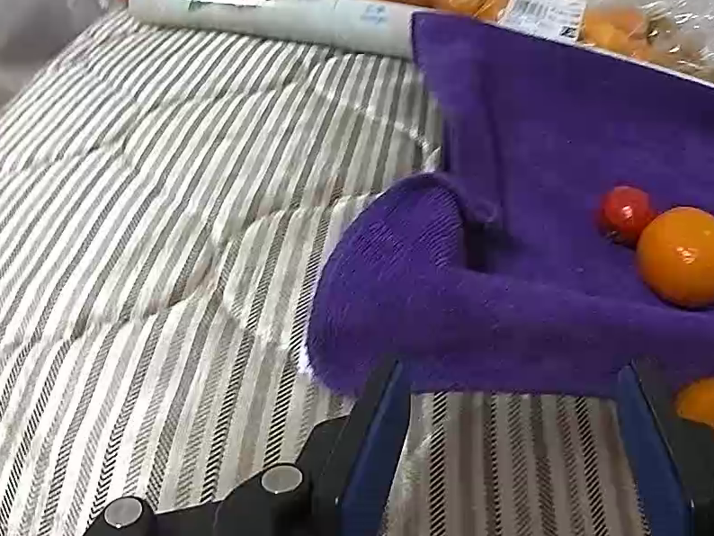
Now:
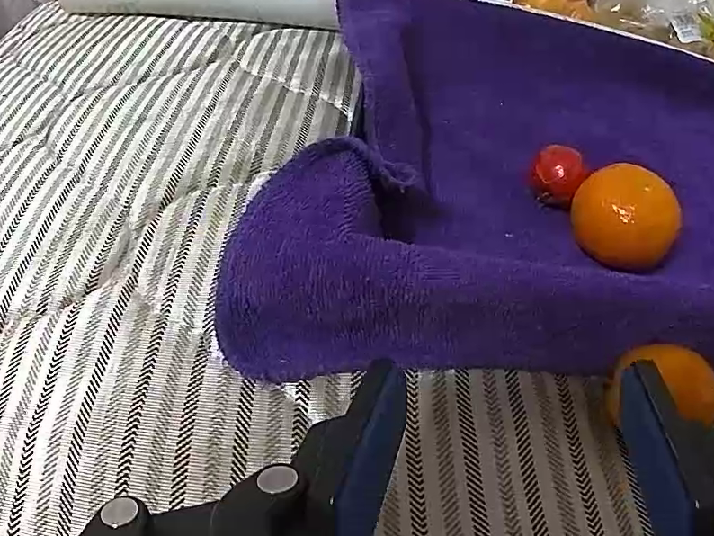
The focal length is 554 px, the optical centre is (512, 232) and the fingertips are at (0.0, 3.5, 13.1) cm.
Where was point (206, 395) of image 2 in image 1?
[294, 409]
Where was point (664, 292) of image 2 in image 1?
out of view
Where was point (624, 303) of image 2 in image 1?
[686, 339]
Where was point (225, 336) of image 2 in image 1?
[317, 355]
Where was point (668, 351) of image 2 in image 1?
out of view
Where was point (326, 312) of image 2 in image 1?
[420, 338]
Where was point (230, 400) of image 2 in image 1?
[318, 415]
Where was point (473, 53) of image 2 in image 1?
[546, 92]
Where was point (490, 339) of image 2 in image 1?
[564, 368]
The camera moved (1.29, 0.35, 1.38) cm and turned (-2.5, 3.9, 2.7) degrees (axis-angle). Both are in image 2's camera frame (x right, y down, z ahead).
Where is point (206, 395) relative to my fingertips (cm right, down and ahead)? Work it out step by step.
In image 1: (294, 409)
Lens distortion: too large to triangulate
Depth by eye ≈ 13.1 cm
Right of the camera ≈ -8.4 cm
Down from the camera ≈ 4.5 cm
From the fingertips = (right, down, depth) − fingertips = (-8.4, 4.5, 13.1) − (0.0, 3.5, 13.1) = (-8.4, 1.0, 0.0) cm
Would the fingertips close on that exact spot? no
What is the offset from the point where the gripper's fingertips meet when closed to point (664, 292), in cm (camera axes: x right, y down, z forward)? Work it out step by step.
In image 1: out of view, so can't triangulate
Depth by eye ≈ 15.6 cm
Right of the camera ≈ 4.4 cm
Down from the camera ≈ 1.8 cm
From the fingertips = (right, down, depth) − fingertips = (4.4, 1.8, 15.6) − (0.0, 3.5, 13.1) = (4.4, -1.7, 2.5) cm
Would the fingertips close on that exact spot? no
